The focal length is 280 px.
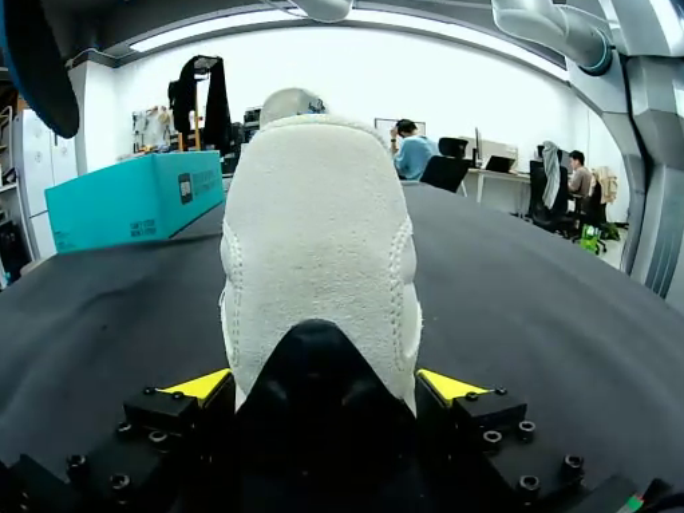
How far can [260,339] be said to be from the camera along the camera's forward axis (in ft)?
0.251

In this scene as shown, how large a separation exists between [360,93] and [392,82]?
0.422 m

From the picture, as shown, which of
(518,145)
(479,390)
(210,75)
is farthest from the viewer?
(518,145)

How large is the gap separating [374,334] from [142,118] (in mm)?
3963

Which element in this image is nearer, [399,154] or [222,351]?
[222,351]

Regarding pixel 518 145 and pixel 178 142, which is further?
pixel 518 145

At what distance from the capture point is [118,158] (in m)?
2.685

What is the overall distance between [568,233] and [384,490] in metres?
3.481

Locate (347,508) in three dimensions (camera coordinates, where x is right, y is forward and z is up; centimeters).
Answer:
(0.3, 6.8, -8.5)

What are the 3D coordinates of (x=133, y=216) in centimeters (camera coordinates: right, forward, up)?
(-33.3, 36.1, 6.9)

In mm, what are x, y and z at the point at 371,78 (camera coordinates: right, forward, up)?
(364, 2800, 2062)

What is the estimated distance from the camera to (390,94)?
288.7cm

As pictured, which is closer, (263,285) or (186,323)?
(263,285)

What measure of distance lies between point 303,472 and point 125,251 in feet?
1.397

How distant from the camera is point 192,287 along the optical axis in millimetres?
236

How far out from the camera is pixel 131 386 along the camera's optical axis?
11.7 centimetres

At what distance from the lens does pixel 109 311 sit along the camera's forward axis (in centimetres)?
18.7

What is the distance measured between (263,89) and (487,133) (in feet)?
9.351

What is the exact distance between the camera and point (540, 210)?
2.272 metres

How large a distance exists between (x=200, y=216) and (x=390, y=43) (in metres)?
3.377

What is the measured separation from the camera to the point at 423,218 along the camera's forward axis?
18.51 inches

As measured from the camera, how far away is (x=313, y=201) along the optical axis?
0.081 metres

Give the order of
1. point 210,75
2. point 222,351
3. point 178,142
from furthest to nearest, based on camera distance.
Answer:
point 178,142 > point 210,75 > point 222,351
